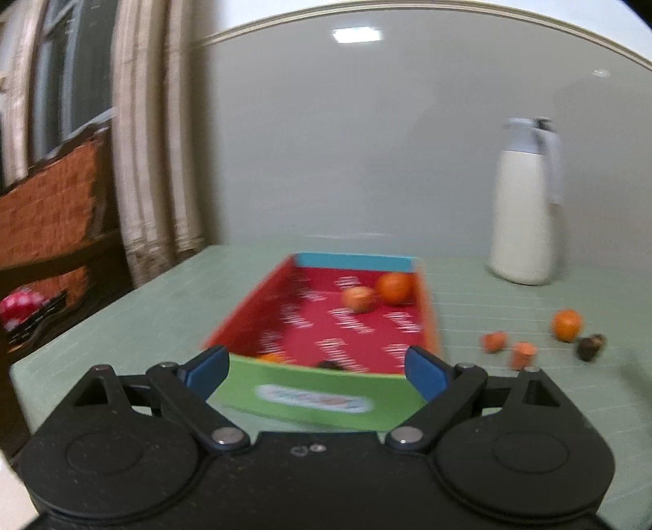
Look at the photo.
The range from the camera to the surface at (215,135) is 64.4 cm.
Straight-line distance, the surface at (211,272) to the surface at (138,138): 37.0 cm.
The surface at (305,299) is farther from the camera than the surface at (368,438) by 34.2 cm.
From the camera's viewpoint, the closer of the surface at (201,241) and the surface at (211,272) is the surface at (211,272).
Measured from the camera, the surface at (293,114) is 57.8 cm away.
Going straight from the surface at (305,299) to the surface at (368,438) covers 34.4 cm.
